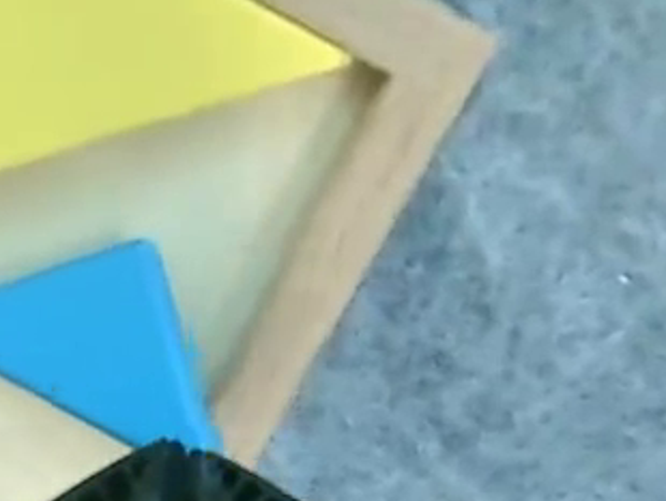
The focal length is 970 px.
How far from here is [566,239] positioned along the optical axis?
0.14m

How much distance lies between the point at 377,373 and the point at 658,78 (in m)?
0.05

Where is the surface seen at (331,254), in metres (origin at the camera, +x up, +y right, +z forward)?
(-0.001, 0.000, 0.126)

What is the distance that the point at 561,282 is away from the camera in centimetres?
13.7

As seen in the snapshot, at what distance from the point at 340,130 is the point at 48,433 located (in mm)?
59

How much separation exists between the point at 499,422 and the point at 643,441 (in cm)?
2.1

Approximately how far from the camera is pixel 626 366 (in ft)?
0.46

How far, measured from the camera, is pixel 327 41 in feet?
0.40

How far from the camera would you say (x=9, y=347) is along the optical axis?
12.5 cm

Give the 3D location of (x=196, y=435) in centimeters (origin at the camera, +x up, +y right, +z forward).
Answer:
(-2.5, -1.8, 12.7)

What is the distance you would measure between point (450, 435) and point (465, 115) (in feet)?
0.15

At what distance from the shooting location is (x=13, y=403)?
133 millimetres

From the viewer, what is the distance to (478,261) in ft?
0.45

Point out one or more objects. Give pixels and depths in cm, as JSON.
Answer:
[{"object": "small blue triangle", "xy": [76, 336], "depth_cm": 12.5}]

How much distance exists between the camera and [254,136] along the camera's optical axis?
12.8 centimetres
